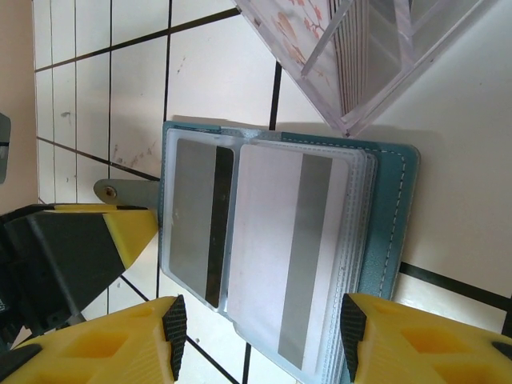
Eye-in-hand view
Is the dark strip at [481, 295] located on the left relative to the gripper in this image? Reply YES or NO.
NO

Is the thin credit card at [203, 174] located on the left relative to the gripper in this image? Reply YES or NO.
YES

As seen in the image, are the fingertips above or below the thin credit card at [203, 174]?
In the image, the fingertips are below the thin credit card at [203, 174].

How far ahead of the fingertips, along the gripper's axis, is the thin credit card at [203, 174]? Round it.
Close to 9 centimeters.

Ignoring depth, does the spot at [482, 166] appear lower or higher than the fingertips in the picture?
The spot at [482, 166] is higher in the picture.

